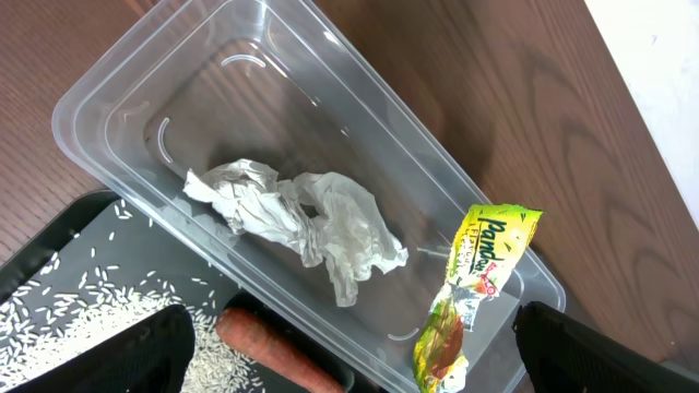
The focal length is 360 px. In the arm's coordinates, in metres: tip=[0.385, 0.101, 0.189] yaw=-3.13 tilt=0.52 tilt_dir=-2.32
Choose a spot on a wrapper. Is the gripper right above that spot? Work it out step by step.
Wrapper: pixel (498, 225)
Going straight down, the gripper lands at: (265, 225)
Error right in the picture ≈ 0.138 m
Error up in the picture ≈ 0.004 m
Picture right, in the arm's axes = (cos(yaw), sin(yaw)) = (cos(-3.13), sin(-3.13)) = (-1.000, -0.012)
Picture up, in the arm's axes = (-sin(yaw), cos(yaw)) = (0.012, -1.000)
Move = error right × picture right + error up × picture up = 0.138 × (-1.000, -0.012) + 0.004 × (0.012, -1.000) = (-0.138, -0.006) m
Goal = tip + move = (0.385, 0.101) + (-0.138, -0.006) = (0.247, 0.095) m
Length of the move = √((-0.138)² + (-0.006)²) = 0.138 m
Lined up (within 0.02 m)? 0.138 ≥ 0.02, so no
